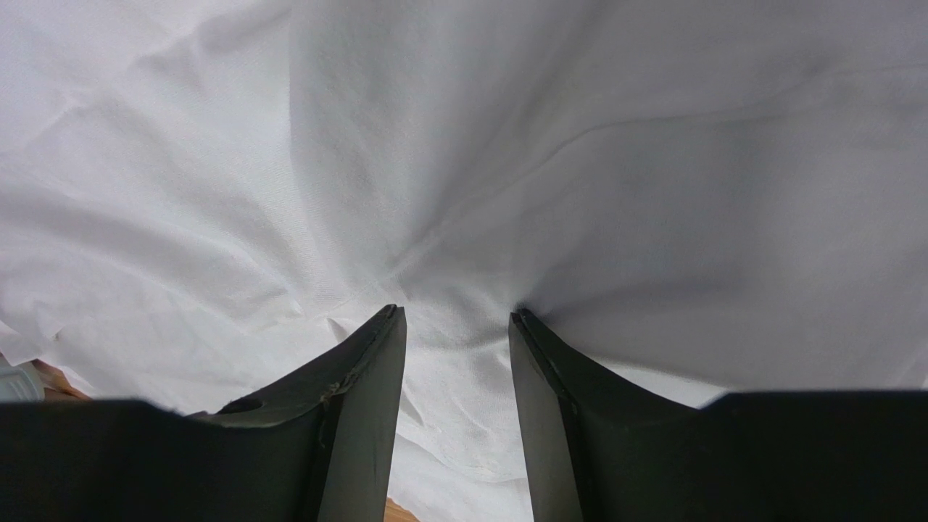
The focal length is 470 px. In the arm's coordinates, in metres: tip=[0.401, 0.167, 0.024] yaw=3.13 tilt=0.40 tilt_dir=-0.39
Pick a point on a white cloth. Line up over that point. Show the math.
White cloth: pixel (633, 165)
Where the gripper would land: (462, 300)
Offset right in the image ≈ 0.041 m
Offset up in the image ≈ 0.058 m
Image right, in the arm's axes = (cos(yaw), sin(yaw)) = (cos(3.13), sin(3.13)) = (-1.000, 0.012)
Image up, in the arm's axes = (-sin(yaw), cos(yaw)) = (-0.012, -1.000)
Move = offset right * image right + offset up * image up = 0.041 * (-1.000, 0.012) + 0.058 * (-0.012, -1.000) = (-0.042, -0.058) m
Goal = tip + move = (0.401, 0.167) + (-0.042, -0.058) = (0.359, 0.109) m
Distance to move = sqrt((-0.042)^2 + (-0.058)^2) = 0.072 m
Lined up to begin with (within 0.02 m)? 0.072 >= 0.02, so no
